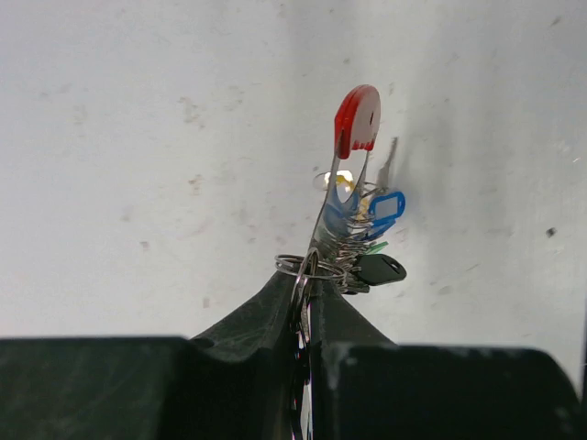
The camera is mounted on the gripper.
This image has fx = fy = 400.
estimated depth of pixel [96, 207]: 459 mm.
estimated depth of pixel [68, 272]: 491 mm.
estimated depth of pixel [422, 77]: 312 mm.
